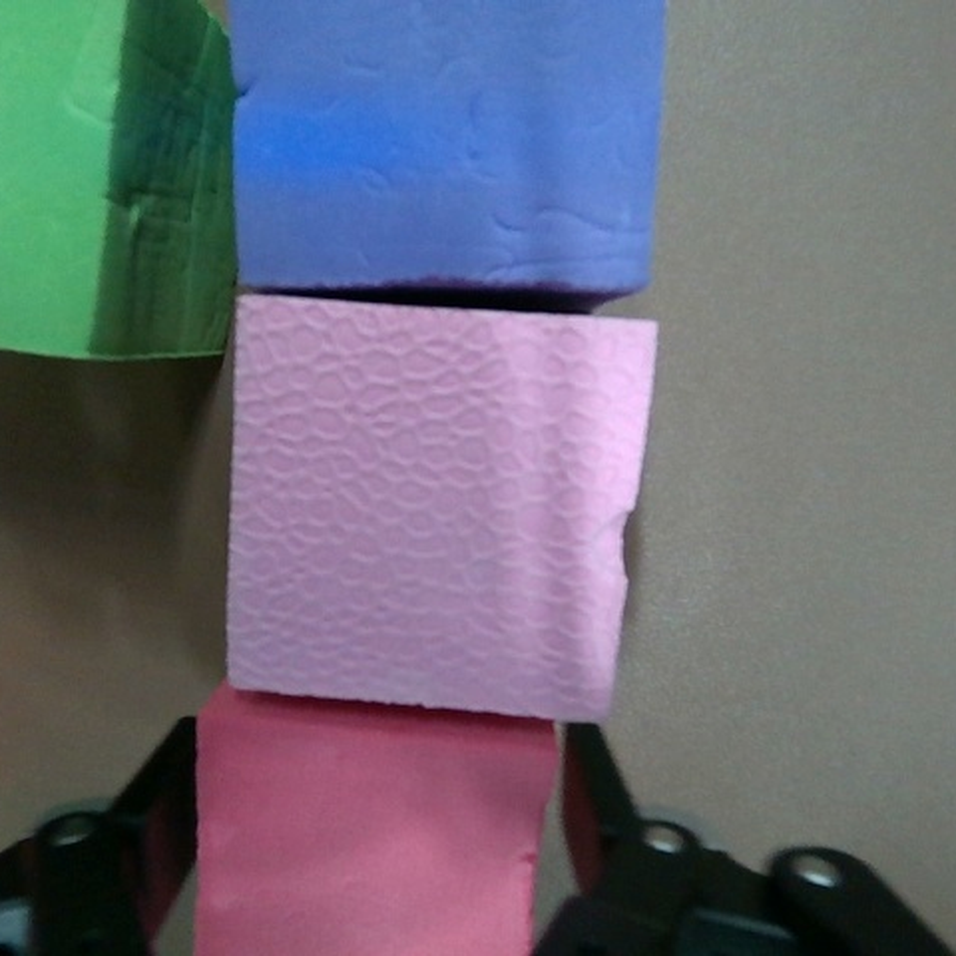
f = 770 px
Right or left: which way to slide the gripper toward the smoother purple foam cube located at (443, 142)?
That's right.
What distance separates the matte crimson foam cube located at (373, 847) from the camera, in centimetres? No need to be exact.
I'd estimate 12 centimeters.
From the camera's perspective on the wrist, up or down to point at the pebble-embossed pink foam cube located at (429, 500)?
Looks like up.
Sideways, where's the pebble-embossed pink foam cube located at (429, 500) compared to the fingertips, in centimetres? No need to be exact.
Looks like 1 centimeter right.
